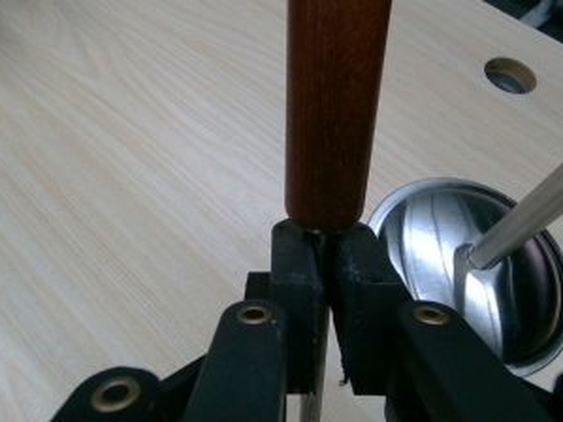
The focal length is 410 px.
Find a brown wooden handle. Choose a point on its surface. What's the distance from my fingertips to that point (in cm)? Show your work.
Where the fingertips would meet: at (316, 249), depth ≈ 11.2 cm
Brown wooden handle: at (336, 27), depth ≈ 6.9 cm
Ahead = object depth − fingertip depth = 6.9 − 11.2 = -4.3 cm
Right of the fingertips ≈ 0.0 cm
Down from the fingertips ≈ -4.0 cm
Distance = √(ahead² + right² + down²) = √((-4.3)² + 0.0² + (-4.0)²) = 5.9 cm
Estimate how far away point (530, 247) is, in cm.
28.5
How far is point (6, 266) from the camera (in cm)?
26.2
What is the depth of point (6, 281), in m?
0.26
